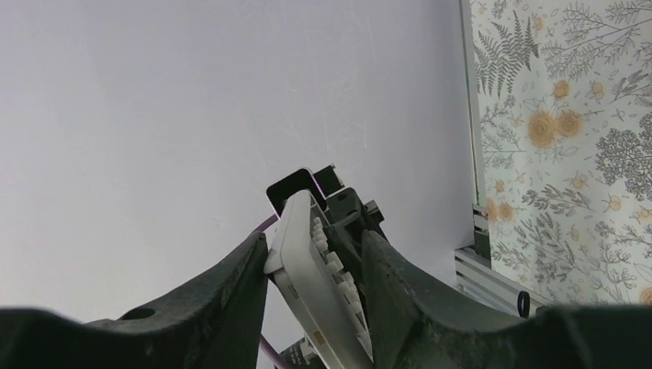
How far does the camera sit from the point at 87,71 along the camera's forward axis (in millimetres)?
547

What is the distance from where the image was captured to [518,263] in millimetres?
572

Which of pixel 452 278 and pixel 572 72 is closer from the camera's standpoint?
pixel 572 72

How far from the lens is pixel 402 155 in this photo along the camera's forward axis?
0.69 metres

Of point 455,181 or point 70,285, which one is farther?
point 455,181

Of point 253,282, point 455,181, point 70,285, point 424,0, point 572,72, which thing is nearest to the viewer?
point 253,282

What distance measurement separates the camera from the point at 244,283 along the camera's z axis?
101 mm

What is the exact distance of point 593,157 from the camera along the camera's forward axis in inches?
16.62

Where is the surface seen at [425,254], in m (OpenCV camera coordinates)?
(0.182, 0.129, 0.731)

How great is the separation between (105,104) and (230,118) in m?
0.17

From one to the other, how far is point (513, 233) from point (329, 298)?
0.53 m

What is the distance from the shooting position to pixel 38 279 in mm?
573

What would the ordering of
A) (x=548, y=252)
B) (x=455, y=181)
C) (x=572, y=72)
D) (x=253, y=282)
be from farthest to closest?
(x=455, y=181) > (x=548, y=252) > (x=572, y=72) > (x=253, y=282)

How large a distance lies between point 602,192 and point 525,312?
203 millimetres

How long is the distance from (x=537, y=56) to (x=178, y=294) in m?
0.50

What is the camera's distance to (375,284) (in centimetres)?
11.2

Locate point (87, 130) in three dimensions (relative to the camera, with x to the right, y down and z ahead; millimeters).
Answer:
(-341, -77, 558)

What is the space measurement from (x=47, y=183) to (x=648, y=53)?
0.72m

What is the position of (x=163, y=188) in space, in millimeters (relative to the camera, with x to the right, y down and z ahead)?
(-246, 6, 596)

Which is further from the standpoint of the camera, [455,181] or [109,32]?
[455,181]

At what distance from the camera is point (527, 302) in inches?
21.12

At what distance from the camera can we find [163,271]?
0.62 meters

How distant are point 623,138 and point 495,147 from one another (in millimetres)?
194
